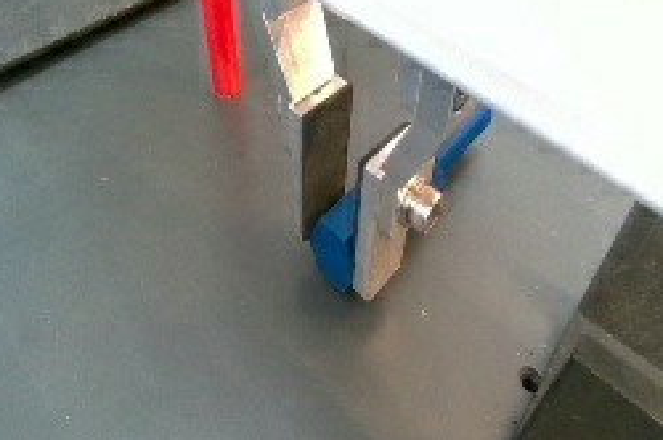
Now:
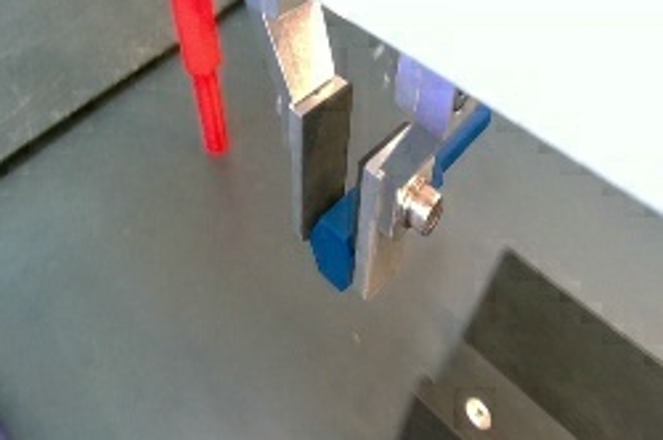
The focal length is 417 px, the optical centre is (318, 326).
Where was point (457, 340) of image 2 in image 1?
[563, 318]
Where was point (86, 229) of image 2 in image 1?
[51, 177]
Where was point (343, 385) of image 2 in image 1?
[405, 376]
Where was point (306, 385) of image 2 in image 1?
[351, 375]
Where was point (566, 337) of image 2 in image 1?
out of view
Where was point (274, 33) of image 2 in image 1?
moved
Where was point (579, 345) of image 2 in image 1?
out of view
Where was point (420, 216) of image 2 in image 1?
moved
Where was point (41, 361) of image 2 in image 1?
out of view
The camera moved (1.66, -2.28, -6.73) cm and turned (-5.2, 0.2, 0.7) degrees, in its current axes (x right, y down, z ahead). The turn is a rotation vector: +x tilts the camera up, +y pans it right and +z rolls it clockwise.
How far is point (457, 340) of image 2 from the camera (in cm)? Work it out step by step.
In image 1: (563, 318)
Lens distortion: small
Without the rotation = (563, 318) rotated by (5.2, -0.2, -0.7) degrees = (562, 277)
Disparity in x = 562 - 457 = 105 px
Pixels from centre = 562 - 318 = 244 px
Depth = (focal length × move right - pixels from centre × move ahead) / disparity = (417 × 1.66 - 244 × (-6.73)) / 105 = (692.22 - (-1642.12)) / 105 = 2334.34 / 105 = 22.2 cm
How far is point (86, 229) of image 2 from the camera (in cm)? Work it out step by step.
In image 1: (51, 177)
Lens distortion: small, but non-square pixels can throw off triangulation
Depth ≈ 25.1 cm
